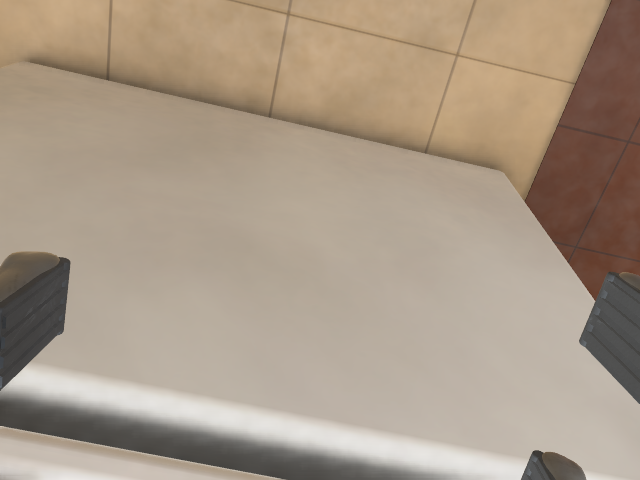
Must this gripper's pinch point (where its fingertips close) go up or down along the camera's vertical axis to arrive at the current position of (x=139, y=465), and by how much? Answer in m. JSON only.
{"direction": "down", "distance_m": 0.116}

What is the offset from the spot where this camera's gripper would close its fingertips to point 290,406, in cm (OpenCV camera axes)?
(-2.2, 10.0, 28.4)

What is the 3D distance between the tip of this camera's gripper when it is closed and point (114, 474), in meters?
0.266

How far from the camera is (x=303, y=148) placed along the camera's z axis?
0.967m

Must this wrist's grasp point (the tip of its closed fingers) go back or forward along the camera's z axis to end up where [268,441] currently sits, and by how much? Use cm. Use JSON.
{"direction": "forward", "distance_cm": 26.9}

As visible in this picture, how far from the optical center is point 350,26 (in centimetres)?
101.9

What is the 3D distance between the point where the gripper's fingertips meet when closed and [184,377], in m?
0.315

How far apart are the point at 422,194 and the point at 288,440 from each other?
0.565 metres

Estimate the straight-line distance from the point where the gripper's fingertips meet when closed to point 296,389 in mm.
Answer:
316

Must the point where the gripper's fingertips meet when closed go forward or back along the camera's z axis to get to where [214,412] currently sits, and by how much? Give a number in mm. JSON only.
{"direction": "forward", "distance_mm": 268}

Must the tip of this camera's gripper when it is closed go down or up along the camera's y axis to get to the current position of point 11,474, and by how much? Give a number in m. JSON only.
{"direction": "down", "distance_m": 0.113}

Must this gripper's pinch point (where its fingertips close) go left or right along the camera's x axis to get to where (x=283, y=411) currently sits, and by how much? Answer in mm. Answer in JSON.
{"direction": "left", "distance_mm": 27}

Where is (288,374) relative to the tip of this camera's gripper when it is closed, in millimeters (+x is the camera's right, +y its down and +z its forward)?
(-26, 83, 315)

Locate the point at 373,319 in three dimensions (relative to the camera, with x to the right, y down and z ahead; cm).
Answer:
(5.3, 7.9, 55.7)

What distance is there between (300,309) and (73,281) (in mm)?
210

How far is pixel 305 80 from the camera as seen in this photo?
3.499ft

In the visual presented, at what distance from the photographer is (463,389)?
19.38 inches

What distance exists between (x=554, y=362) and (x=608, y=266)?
768 mm

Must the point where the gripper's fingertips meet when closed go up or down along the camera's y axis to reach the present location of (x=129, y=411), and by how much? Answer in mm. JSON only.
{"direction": "down", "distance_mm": 97}

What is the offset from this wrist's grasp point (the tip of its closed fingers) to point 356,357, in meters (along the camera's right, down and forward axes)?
(0.033, 0.077, 0.354)
